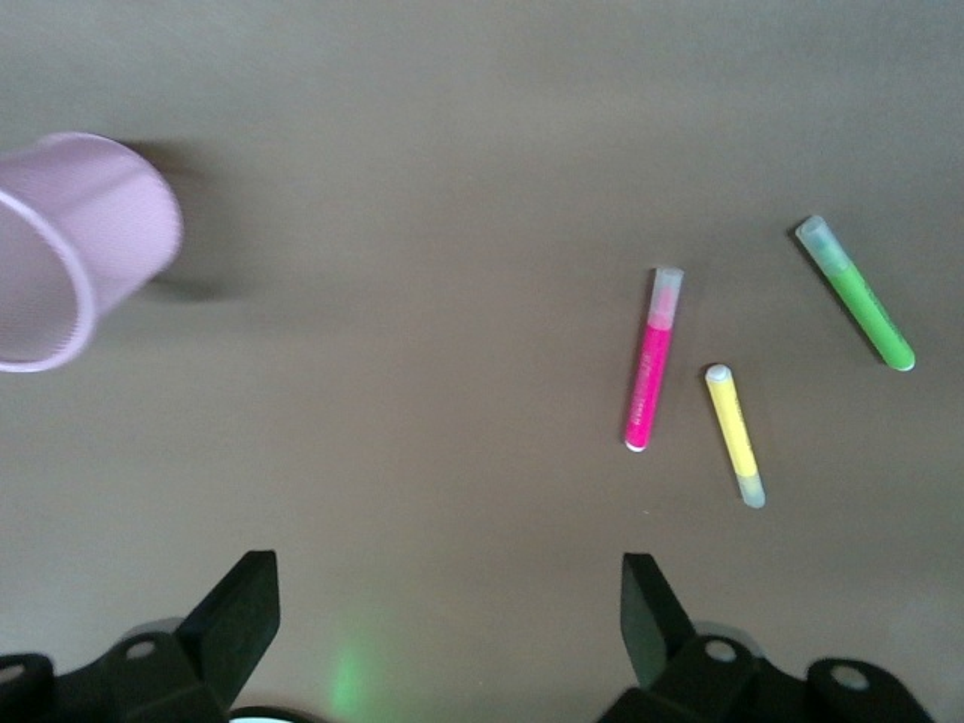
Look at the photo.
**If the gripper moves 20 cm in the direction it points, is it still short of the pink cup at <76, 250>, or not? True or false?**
False

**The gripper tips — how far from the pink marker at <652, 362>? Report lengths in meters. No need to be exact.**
0.24 m

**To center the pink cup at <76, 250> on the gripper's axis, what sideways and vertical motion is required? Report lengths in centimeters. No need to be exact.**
Left by 16 cm, then up by 10 cm

